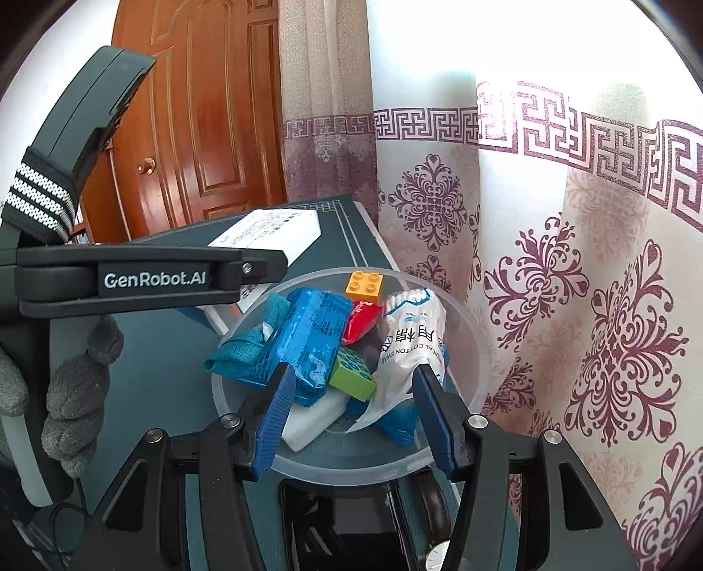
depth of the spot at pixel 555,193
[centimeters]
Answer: 12.6 cm
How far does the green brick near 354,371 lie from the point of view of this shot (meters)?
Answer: 0.166 m
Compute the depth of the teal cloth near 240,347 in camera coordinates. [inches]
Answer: 7.1 in
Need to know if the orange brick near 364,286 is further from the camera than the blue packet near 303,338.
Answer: yes
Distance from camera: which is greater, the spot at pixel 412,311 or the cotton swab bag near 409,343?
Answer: the spot at pixel 412,311
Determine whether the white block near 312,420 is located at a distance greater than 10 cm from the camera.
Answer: yes
